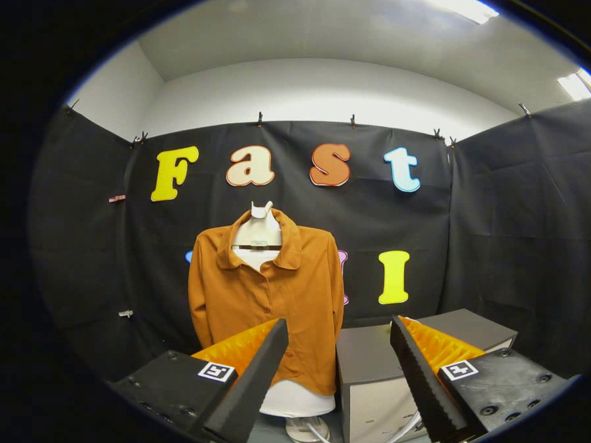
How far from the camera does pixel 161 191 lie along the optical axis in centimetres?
96.2

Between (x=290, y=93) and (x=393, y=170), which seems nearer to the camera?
(x=393, y=170)

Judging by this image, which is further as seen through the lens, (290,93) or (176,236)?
(290,93)

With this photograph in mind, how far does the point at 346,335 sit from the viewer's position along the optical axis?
0.561 metres

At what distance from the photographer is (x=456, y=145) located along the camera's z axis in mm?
959

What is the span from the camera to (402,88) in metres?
1.125

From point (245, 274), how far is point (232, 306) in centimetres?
10.9

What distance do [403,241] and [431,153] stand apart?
0.632 m

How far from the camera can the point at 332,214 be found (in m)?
0.969

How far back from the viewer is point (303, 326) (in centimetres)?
49.5

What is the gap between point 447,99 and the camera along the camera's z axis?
3.667 ft

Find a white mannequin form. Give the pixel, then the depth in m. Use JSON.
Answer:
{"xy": [257, 231], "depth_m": 0.568}

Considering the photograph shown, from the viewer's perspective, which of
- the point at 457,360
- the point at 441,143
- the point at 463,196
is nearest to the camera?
the point at 457,360

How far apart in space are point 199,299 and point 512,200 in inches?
51.34

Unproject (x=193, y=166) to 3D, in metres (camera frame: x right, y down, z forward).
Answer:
(-0.542, -0.320, 0.990)

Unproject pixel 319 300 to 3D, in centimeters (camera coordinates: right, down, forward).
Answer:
(5.4, 22.7, 50.4)

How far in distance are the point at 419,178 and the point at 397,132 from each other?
0.343 m

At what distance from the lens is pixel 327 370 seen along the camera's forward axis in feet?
1.465
